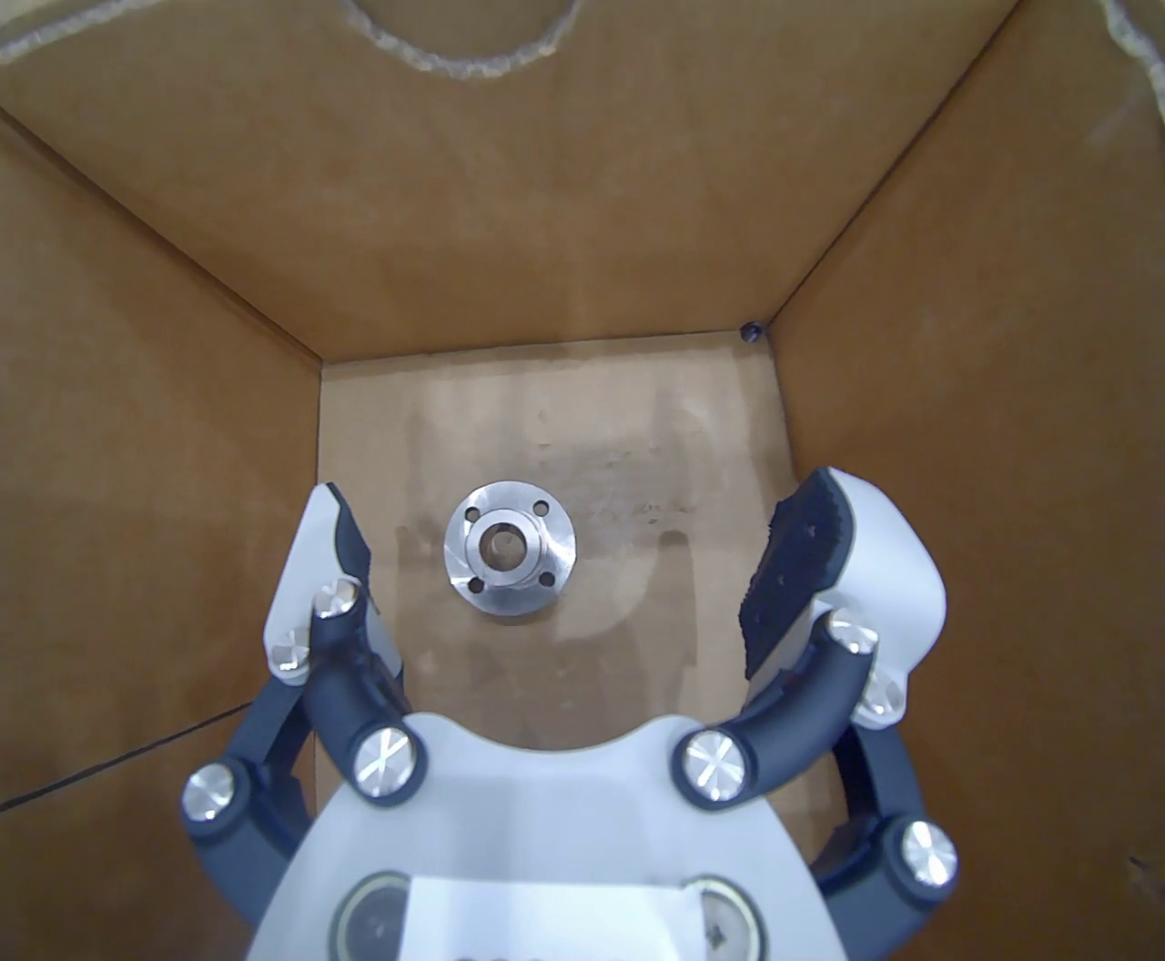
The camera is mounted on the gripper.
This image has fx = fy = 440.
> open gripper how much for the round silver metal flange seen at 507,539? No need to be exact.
2 in
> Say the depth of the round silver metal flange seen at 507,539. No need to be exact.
8 in
